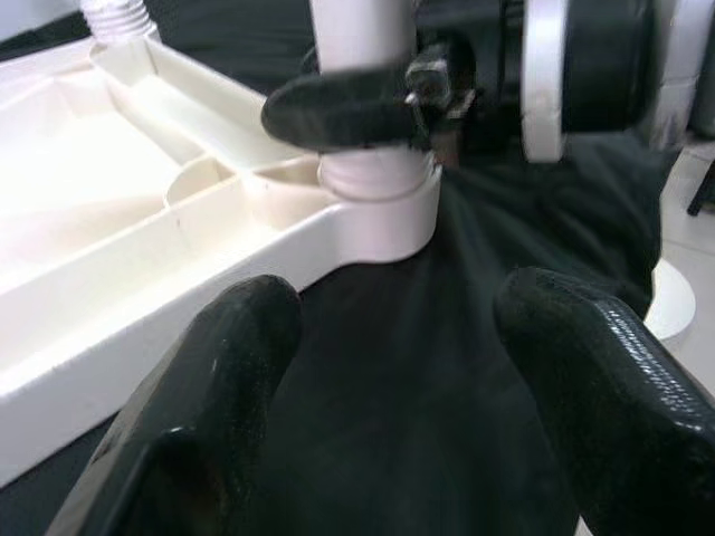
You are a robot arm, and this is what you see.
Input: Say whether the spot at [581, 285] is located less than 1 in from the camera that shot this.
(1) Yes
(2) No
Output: 2
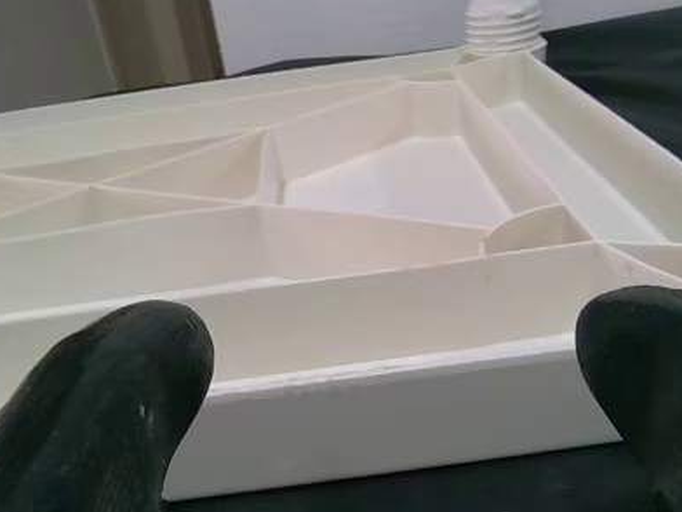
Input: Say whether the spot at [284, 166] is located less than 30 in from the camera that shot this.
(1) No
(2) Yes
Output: 2
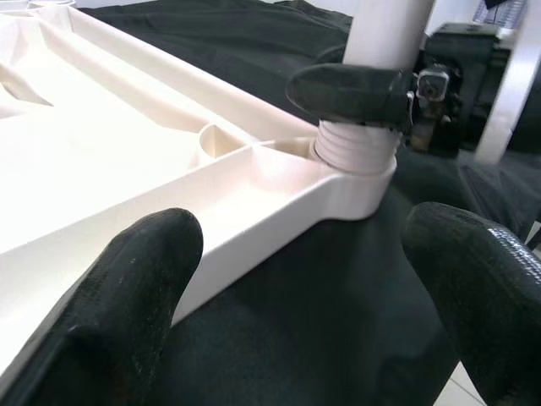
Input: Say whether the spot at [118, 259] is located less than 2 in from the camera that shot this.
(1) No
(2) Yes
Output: 1
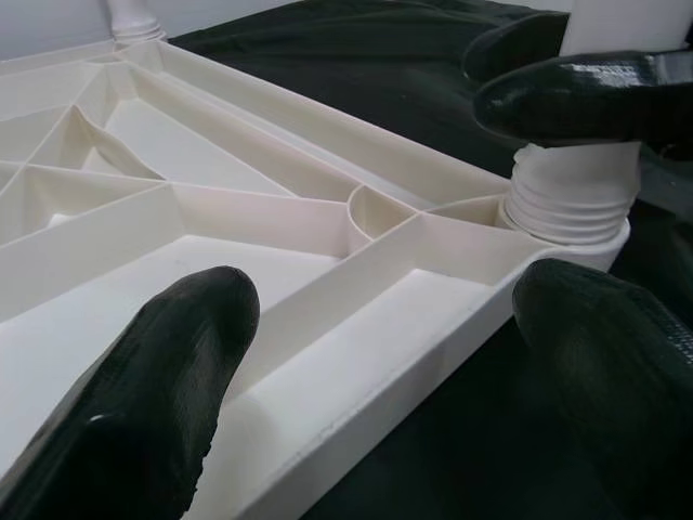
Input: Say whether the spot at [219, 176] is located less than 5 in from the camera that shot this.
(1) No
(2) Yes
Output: 1
